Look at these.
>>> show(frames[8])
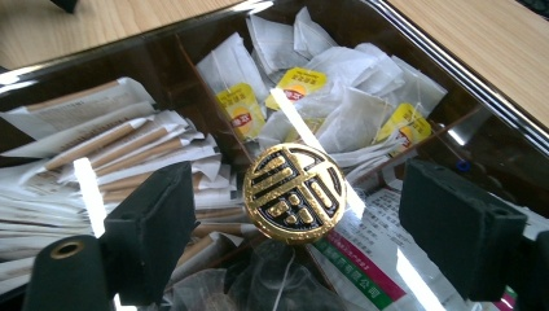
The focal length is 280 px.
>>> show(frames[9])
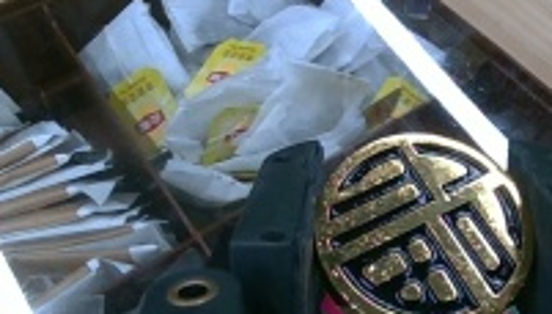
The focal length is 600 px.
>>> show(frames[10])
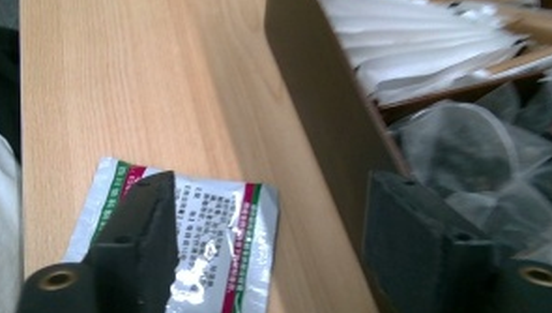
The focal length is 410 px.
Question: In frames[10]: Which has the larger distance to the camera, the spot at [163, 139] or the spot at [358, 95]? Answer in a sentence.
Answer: The spot at [163, 139] lies farther out.

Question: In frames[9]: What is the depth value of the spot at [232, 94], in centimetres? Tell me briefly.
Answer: Close to 21.7 centimeters.

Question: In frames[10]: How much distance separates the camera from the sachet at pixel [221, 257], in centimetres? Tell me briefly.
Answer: 16.2 centimeters or so.

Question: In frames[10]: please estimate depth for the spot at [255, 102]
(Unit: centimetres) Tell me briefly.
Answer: Somewhere near 20.5 centimeters.

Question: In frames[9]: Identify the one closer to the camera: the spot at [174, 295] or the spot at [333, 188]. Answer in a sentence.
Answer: I'd say the spot at [174, 295].

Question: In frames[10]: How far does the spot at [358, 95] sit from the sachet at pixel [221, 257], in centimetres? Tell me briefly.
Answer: 8.2 centimeters

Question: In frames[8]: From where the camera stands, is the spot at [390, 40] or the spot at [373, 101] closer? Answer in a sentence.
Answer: The spot at [373, 101] is closer.

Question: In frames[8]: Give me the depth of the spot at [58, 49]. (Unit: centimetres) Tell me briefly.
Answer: Somewhere near 23.1 centimeters.

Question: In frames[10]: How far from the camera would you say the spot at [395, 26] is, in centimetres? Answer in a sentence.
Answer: It's 16.1 centimeters away.

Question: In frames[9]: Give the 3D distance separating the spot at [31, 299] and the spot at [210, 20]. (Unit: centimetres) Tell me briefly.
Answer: Around 13.2 centimeters.

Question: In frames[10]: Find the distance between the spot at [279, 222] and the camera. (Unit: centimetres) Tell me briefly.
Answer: About 17.6 centimeters from the camera.

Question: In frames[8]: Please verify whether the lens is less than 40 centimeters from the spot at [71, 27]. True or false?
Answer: true

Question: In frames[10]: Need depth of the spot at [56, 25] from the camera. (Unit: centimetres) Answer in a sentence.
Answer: I'd estimate 21.8 centimeters.

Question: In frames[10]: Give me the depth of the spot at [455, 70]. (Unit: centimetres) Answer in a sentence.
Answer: The depth is 15.3 centimeters.

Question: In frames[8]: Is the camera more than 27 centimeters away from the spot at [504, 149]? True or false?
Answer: false

